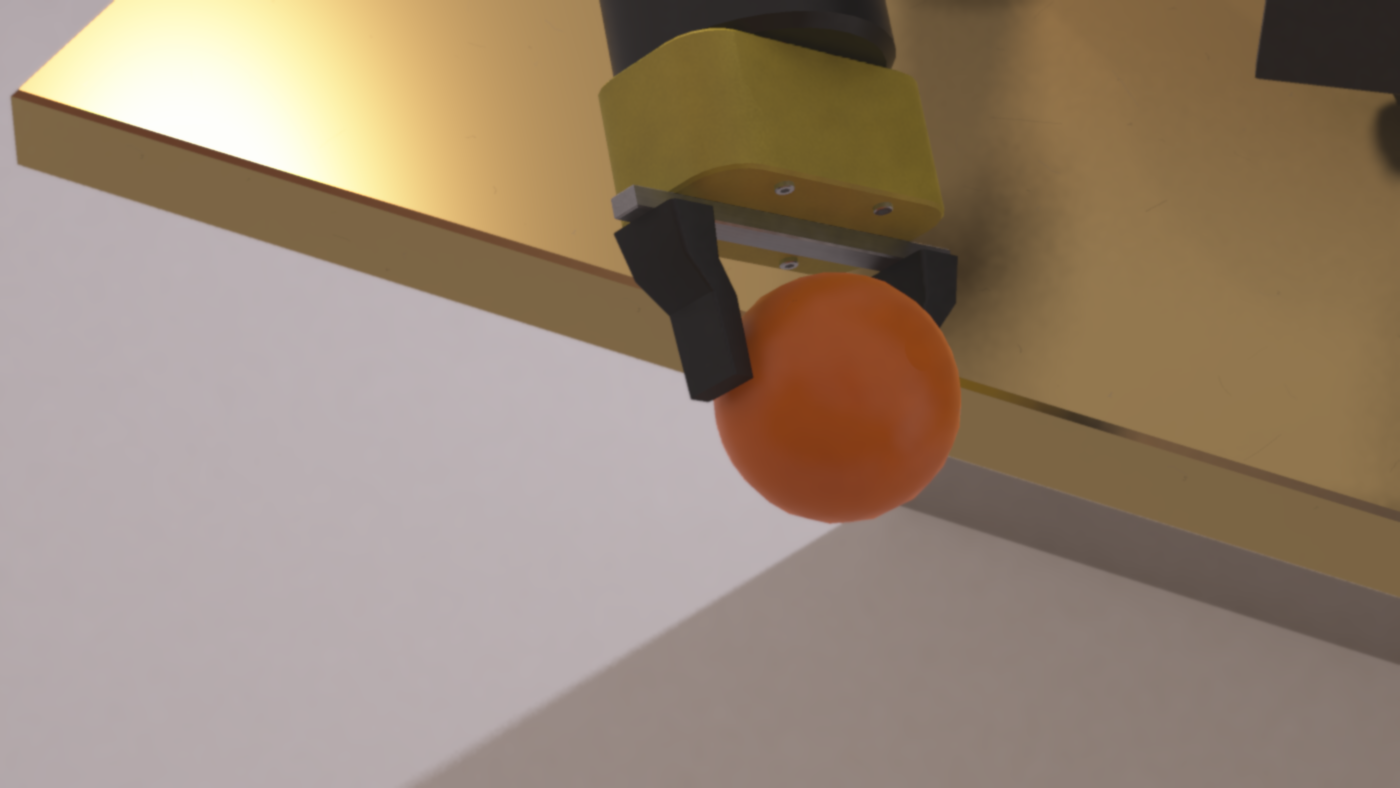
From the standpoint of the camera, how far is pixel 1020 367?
1.066 m

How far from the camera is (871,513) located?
891 millimetres

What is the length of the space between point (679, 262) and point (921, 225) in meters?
0.084

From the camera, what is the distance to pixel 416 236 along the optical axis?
3.668 ft

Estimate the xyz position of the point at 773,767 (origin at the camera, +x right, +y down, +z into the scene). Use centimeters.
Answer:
(4.3, 21.6, 215.7)

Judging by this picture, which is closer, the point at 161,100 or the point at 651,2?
the point at 651,2

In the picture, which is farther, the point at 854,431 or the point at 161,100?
the point at 161,100

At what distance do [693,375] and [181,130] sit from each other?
1.028ft

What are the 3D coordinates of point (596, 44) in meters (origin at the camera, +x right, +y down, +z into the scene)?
(-0.033, -0.111, 1.187)

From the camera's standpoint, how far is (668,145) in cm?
89.2

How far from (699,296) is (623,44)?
0.077m

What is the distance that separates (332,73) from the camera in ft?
3.837

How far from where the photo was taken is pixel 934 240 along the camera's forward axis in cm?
111.2

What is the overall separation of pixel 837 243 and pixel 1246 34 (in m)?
0.325

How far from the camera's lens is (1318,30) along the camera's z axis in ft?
3.375

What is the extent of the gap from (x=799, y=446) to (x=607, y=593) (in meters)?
1.402

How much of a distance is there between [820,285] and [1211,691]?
1376mm

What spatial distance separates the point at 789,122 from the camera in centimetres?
89.8

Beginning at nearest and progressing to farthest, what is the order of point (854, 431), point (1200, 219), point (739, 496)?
point (854, 431) < point (1200, 219) < point (739, 496)

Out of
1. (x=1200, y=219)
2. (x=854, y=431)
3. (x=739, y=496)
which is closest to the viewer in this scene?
(x=854, y=431)

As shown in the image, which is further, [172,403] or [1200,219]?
[172,403]

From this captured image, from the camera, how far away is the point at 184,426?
237.8 centimetres

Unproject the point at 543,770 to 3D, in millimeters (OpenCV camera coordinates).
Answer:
(-90, 217, 2149)
